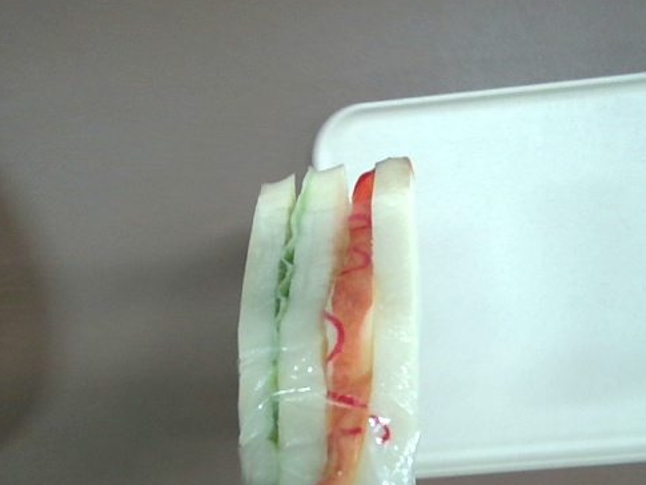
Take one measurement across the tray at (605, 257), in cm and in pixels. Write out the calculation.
True size ~ 27.1 cm
Opposite edges: (550, 84), (578, 466)
Apparent size = sqrt((578 - 550)**2 + (466 - 84)**2) = 383 px
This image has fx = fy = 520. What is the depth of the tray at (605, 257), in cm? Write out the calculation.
Depth = focal length * true size / apparent size = 520 * 27.1 / 383 = 36.8 cm
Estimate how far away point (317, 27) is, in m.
0.32
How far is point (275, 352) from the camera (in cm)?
13.9
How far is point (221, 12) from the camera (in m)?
0.32
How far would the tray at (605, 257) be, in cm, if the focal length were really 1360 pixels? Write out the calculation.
Depth = focal length * true size / apparent size = 1360 * 27.1 / 383 = 96.2 cm
